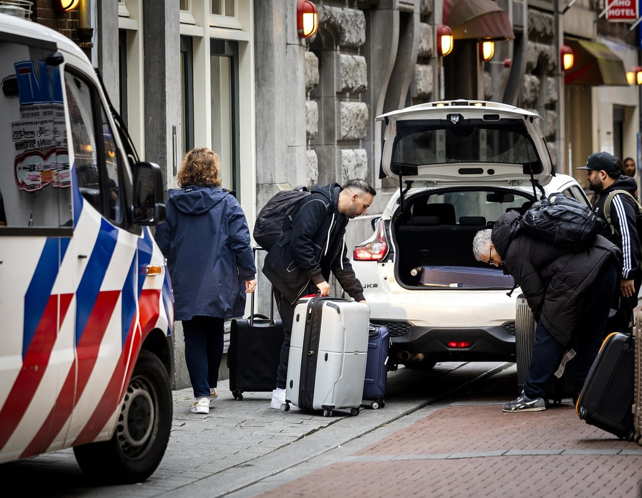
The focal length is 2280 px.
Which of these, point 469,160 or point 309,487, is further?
point 469,160

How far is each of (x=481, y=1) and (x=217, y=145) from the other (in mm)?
10655

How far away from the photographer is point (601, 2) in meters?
49.8

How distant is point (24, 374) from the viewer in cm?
978

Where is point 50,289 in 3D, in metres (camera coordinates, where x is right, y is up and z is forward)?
(-1.19, -0.18, 10.07)

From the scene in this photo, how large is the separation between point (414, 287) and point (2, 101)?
7.30 metres

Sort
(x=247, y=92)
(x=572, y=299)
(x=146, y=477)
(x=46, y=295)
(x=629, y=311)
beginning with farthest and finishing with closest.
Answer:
(x=247, y=92) > (x=629, y=311) > (x=572, y=299) > (x=146, y=477) > (x=46, y=295)

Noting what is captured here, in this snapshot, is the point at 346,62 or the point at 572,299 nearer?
the point at 572,299

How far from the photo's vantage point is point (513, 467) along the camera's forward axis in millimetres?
12260

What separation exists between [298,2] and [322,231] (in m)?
7.94

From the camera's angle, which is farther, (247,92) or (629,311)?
(247,92)

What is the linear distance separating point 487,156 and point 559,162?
76.8ft

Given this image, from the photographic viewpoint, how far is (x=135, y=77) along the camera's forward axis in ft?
64.0

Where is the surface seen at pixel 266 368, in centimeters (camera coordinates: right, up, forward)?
(-41, -88, 1687)

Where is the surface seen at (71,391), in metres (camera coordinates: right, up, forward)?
(-1.14, -0.65, 10.44)

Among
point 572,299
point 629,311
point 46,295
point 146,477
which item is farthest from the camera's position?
point 629,311

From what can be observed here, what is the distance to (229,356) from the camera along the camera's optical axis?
55.3ft

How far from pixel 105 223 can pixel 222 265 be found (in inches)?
192

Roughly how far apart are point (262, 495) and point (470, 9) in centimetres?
2140

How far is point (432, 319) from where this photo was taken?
54.6 ft

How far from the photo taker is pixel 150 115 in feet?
64.1

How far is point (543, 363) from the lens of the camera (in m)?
15.5

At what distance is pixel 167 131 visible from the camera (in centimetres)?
1944
